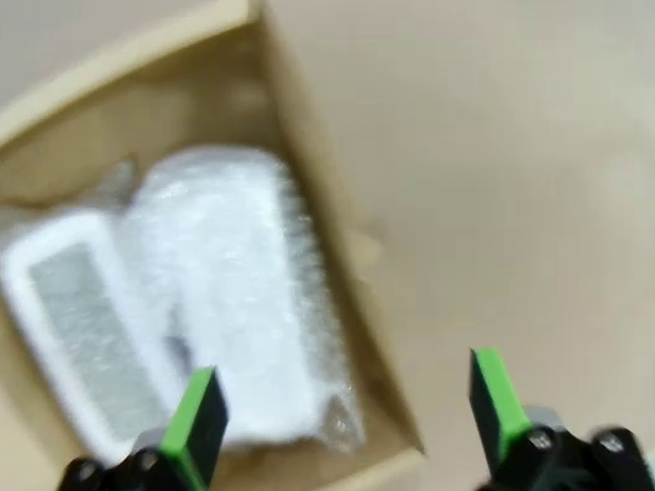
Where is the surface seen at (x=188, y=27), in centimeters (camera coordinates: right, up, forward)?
(-5.2, 8.0, 14.8)

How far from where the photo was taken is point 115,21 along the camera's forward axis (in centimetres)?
22.2

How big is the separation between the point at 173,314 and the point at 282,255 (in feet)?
0.185

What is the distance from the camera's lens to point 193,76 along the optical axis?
0.236 metres

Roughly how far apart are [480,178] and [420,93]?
0.225ft

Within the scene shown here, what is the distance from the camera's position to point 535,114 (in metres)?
0.277

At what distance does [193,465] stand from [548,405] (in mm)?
341

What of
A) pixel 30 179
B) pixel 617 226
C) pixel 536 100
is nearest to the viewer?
pixel 30 179

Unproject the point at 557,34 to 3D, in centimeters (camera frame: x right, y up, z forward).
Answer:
(16.3, 15.1, 26.5)

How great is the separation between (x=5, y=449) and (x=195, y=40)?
0.236 metres

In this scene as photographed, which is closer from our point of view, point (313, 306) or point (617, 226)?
point (313, 306)

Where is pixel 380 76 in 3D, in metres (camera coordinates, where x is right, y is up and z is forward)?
(0.031, 0.101, 0.255)

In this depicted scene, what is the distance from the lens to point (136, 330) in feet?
0.683

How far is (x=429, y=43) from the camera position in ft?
0.836

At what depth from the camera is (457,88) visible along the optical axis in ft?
0.867

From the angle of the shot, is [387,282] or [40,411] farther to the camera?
[387,282]

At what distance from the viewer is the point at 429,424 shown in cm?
32.1

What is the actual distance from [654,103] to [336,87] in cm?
27.1

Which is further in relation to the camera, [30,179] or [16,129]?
[30,179]

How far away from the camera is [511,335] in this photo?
315mm

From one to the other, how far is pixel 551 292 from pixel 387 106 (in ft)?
0.616

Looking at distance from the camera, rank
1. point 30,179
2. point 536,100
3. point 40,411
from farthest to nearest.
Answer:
point 536,100 → point 30,179 → point 40,411

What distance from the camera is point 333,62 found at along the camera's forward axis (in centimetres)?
24.9
